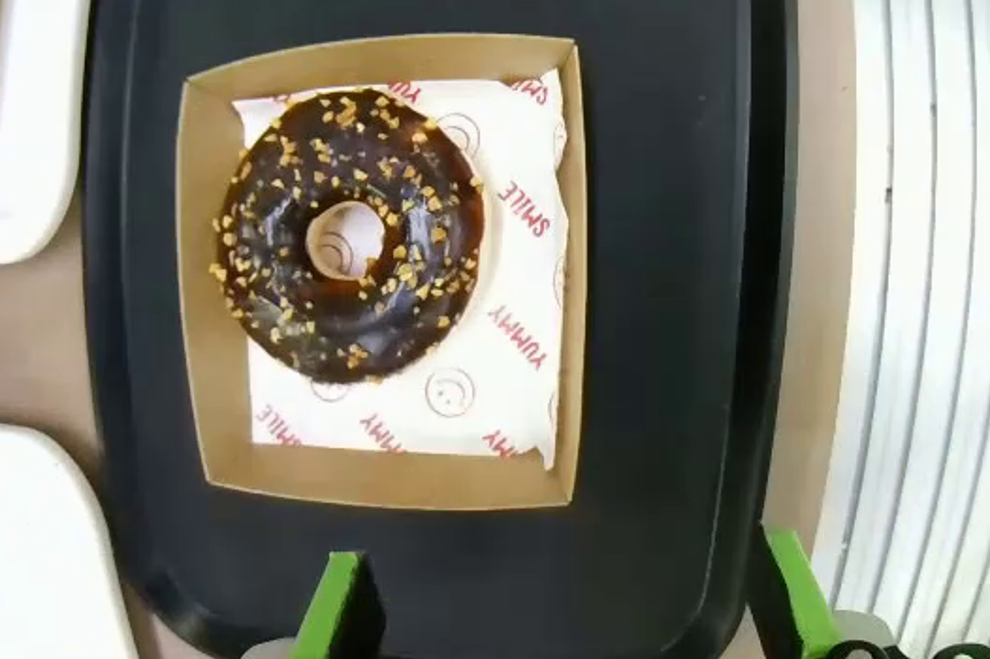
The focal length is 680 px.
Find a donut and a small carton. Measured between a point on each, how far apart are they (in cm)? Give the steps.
Donut: pixel (345, 149), depth ≈ 19.4 cm
Small carton: pixel (303, 473), depth ≈ 23.4 cm
Difference across the image ≈ 10.7 cm
Depth difference = 23.4 − 19.4 = 4.0 cm
Total distance = √(difference across the image² + depth difference²) = √(10.7² + 4.0²) = 11.4 cm
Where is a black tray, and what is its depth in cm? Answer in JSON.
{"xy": [595, 605], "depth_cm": 25.1}
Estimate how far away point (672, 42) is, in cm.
21.1
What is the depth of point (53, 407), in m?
0.264
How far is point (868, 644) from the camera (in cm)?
8.6
